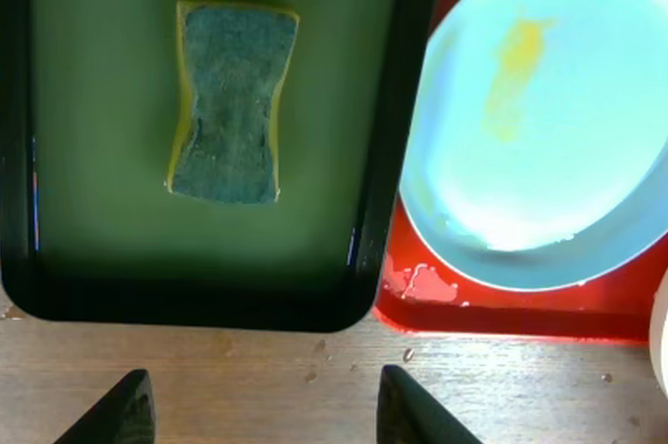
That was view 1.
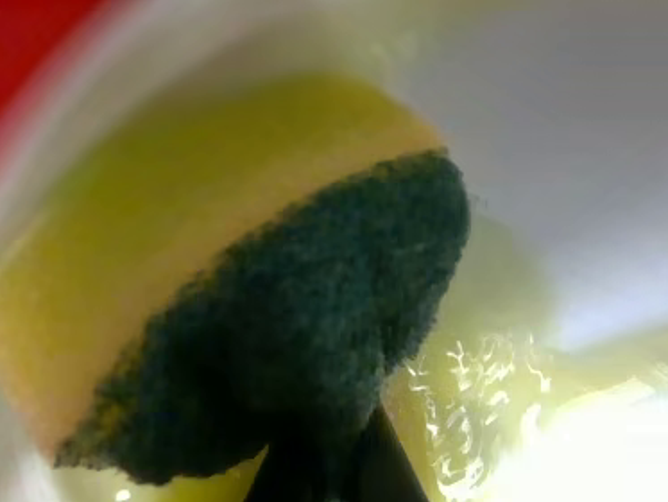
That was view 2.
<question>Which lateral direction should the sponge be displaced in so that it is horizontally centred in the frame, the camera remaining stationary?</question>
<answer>Right</answer>
